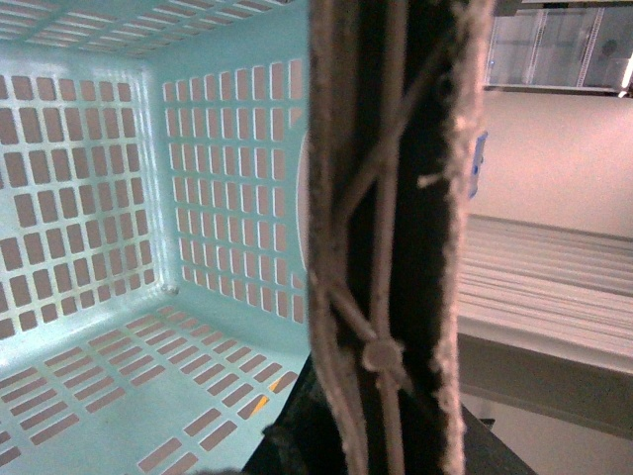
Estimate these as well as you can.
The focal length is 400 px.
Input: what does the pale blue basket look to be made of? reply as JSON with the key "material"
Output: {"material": "plastic"}
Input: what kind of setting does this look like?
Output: It looks like an indoor space with pale walls or panels in the background.
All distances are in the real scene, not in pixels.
Input: Say how far point <65, 360> is from point <107, 137>. Round it.
Output: 0.17 metres
Input: How far is point <101, 82> from where the picture was taken? Round it.
Output: 0.28 metres
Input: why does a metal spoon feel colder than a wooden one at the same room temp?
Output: Metal conducts heat away from your hand faster than wood does.
Input: distance from the basket at <90, 198> to point <18, 262>? Round it.
Output: 0.06 metres
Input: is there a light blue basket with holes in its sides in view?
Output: Yes, on the left.
Input: So how far away from us is the basket at <90, 198> in this picture? Round it.
Output: 0.29 metres
